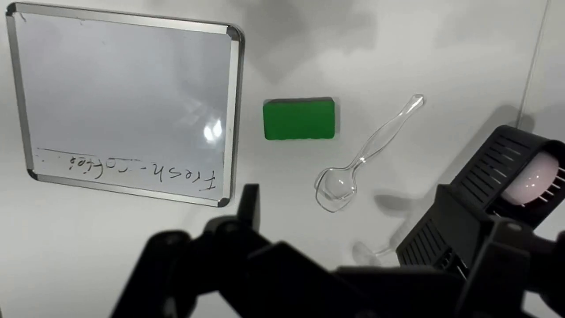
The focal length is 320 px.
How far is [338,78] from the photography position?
462 millimetres

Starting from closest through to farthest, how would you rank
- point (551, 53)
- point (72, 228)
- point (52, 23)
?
point (551, 53) → point (52, 23) → point (72, 228)

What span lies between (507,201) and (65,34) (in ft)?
2.17

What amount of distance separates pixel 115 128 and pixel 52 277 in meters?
0.35

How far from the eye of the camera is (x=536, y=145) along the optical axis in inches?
14.30

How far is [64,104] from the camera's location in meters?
0.52

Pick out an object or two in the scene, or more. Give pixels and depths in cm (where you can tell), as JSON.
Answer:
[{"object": "holder", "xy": [479, 165], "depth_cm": 44.0}, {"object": "clear spoon", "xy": [382, 137]}]

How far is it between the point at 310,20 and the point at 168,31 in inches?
8.03

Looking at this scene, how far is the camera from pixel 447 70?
44.3cm

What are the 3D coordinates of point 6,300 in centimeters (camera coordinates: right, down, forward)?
(-56.5, 28.5, 66.0)

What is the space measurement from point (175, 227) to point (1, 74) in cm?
36.5

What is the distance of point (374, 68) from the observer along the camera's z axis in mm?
453

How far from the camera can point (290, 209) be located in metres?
0.53

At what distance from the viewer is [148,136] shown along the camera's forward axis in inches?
20.30

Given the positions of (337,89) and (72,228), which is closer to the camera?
(337,89)

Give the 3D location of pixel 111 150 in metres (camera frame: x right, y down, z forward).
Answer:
(-0.283, -0.016, 0.530)

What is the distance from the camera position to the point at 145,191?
1.784 feet
